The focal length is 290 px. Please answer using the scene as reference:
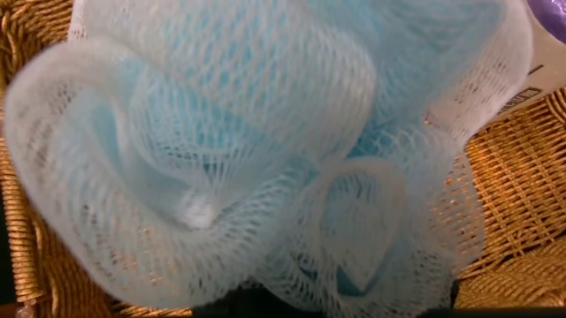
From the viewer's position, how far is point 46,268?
154 millimetres

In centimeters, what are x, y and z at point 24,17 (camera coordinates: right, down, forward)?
(-17.9, -10.0, 20.0)

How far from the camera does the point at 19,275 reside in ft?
0.47

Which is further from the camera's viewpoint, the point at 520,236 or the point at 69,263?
the point at 520,236

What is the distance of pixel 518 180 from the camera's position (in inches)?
8.93

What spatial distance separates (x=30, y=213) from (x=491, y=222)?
31.0 centimetres

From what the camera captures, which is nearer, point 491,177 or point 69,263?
point 69,263

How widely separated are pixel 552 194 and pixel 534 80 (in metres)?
0.12

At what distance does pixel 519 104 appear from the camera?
18.4cm

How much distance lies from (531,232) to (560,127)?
0.10 meters

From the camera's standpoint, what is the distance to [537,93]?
0.17m

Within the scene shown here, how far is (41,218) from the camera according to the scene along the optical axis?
0.16 metres

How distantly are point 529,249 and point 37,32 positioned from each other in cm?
40.3

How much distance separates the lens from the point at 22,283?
0.469ft

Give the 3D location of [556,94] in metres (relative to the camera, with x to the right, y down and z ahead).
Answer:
(0.233, -0.053, 0.236)

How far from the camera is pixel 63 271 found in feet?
0.54

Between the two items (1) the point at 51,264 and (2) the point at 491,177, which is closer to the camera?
(1) the point at 51,264

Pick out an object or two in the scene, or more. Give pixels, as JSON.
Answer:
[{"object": "sponge", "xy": [264, 151]}]
